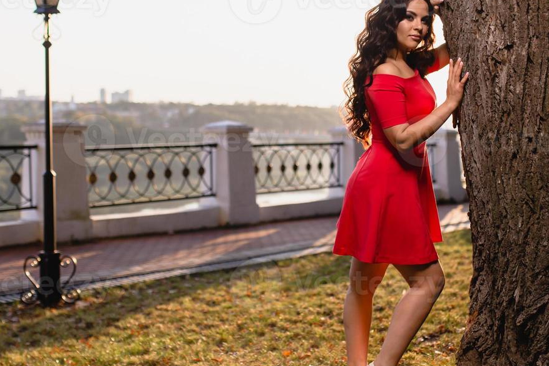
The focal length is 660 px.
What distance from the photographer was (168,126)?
44.9 meters

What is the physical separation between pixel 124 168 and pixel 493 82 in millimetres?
8627

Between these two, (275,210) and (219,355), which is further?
(275,210)

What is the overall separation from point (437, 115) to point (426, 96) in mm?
203

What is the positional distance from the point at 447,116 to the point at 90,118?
7333mm

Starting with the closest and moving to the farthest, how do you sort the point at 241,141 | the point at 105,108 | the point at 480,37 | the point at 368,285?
the point at 480,37 < the point at 368,285 < the point at 241,141 < the point at 105,108

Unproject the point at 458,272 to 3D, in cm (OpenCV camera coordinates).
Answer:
(183, 88, 656)

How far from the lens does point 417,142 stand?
119 inches

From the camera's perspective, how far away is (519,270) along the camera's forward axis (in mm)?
2827

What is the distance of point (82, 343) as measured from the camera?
17.1 feet

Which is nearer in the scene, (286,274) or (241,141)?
(286,274)

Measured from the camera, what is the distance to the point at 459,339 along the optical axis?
4.46 metres

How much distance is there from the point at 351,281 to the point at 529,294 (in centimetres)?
91

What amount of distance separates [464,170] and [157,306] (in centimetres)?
387

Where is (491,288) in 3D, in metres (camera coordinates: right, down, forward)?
(0.98, 0.47, 2.96)

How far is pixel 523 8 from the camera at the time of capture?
2679 millimetres

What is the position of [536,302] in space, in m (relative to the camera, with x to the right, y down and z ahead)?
(1.10, 0.50, 2.77)

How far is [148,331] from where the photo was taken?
5424mm

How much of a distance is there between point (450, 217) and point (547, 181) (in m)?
8.97

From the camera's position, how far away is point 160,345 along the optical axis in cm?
501

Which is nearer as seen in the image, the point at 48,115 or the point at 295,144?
the point at 48,115

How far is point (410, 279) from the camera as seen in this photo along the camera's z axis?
10.5 ft

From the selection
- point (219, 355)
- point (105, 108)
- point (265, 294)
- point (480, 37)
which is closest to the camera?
point (480, 37)
